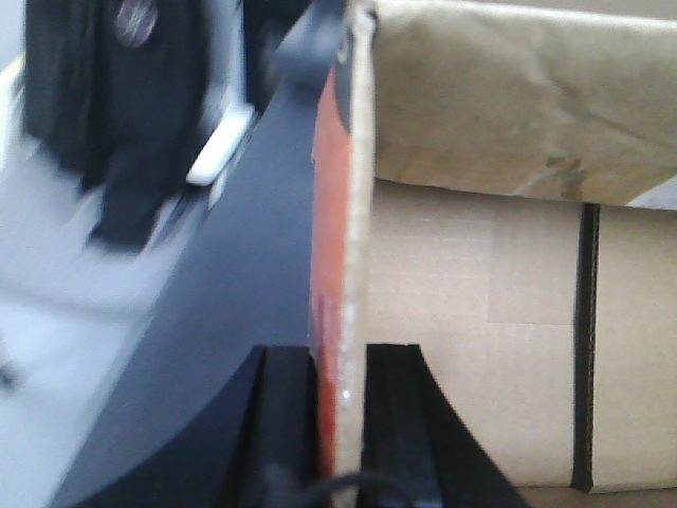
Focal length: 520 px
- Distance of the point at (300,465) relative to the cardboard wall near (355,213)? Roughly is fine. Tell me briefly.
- The 3D distance between the cardboard wall near (355,213) and the point at (300,465) comes to 0.04 meters.
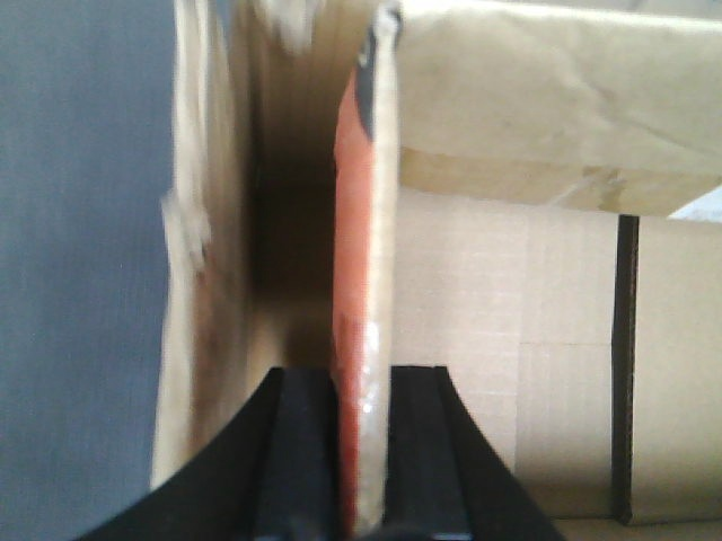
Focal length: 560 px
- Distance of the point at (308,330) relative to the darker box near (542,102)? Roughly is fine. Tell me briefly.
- The 3D distance between the darker box near (542,102) and the point at (308,330) comes to 0.17 meters.
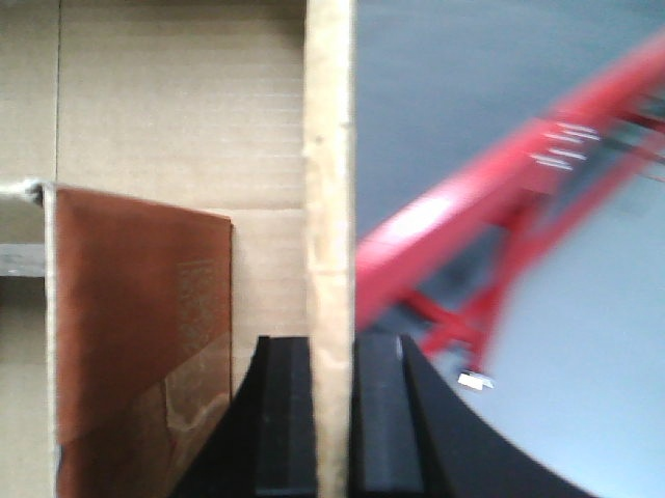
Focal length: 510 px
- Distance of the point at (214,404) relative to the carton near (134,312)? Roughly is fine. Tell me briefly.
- The 3D distance between the carton near (134,312) and the point at (214,404) comes to 0.10 meters.
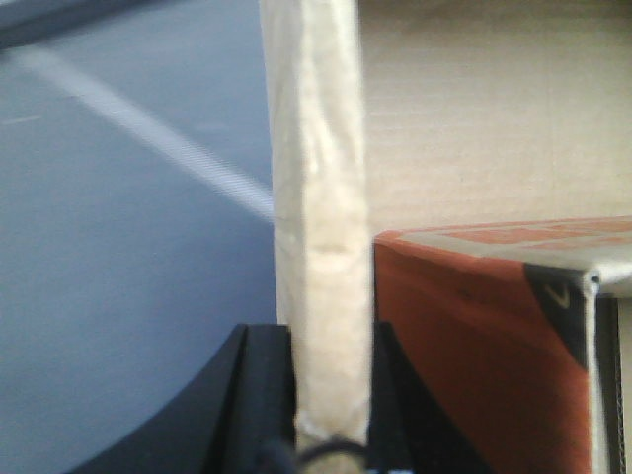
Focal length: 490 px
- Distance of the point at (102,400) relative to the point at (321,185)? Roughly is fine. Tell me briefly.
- The 3D distance between the point at (321,185) and the point at (102,400) comes to 0.43 meters.
